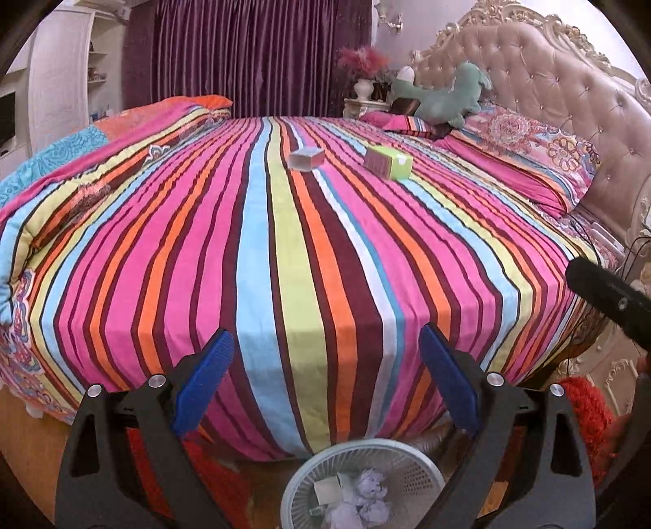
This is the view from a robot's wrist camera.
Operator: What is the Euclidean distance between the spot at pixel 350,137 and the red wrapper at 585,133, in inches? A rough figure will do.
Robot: No red wrapper in view
Operator: Estimate the true distance between the spot at pixel 419,310 and the spot at pixel 217,267. Measure in inches. A rough figure will do.
Robot: About 7 in
Operator: Depth to the spot at pixel 309,93, please. Measure in inches. A rough figure will do.
Robot: About 93 in
Operator: Tell me the distance from the viewpoint to the green box. Measure in inches. A rough figure will do.
Robot: About 16 in
Operator: Where in the image do you see a green plush toy, and how far from the camera (in inches)?
Robot: 448,98, 35 in
